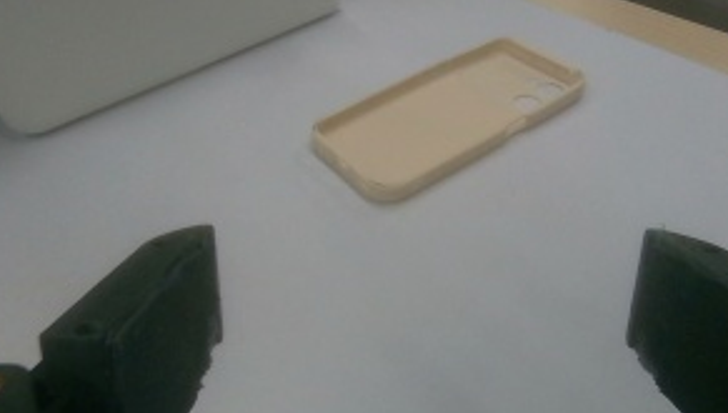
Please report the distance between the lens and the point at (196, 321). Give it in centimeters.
The depth is 8.5 centimeters.

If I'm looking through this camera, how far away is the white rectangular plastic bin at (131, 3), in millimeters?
It's roughly 343 millimeters from the lens.

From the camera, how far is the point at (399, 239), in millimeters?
Maybe 272 millimeters.

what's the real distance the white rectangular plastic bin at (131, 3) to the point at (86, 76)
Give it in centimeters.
Somewhere around 5.5 centimeters.

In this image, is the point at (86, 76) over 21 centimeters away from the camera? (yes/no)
Yes.

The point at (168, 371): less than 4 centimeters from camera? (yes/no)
No.

